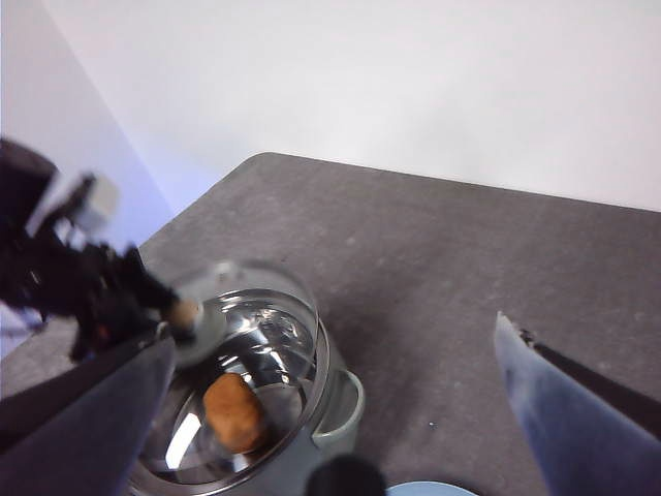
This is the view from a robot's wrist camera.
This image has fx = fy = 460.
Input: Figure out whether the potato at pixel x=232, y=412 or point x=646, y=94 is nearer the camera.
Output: The potato at pixel x=232, y=412.
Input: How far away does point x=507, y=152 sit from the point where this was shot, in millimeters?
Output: 734 mm.
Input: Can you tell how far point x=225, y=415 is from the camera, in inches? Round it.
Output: 18 in.
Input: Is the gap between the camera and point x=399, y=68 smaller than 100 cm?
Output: Yes.
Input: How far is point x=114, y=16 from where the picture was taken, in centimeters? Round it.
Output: 106 cm.
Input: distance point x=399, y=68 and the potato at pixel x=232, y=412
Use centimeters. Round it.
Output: 56 cm.
